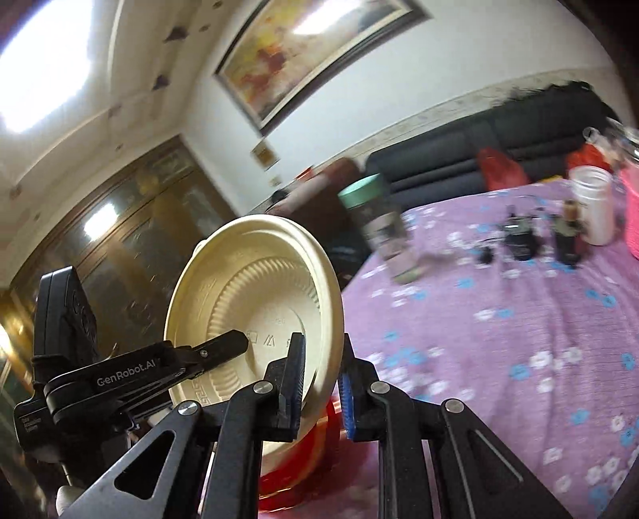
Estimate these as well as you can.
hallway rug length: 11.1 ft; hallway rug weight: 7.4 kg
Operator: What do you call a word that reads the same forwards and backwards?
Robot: A palindrome
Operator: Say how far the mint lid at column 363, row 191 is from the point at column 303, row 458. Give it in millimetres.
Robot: 384
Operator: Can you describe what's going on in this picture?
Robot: A black gripper is next to a cream-coloured dish at a table with a purple floral cloth, with jars and other items on it and a dark sofa and a framed picture behind.
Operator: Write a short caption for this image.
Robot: A gripper and a cream dish beside a flowery purple tablecloth in a living space.
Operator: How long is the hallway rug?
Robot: The hallway rug is 11.1 ft long.
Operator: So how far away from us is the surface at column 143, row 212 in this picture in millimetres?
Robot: 2467
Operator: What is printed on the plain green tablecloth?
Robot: The tablecloth is actually purple, with white and blue flowers on it.
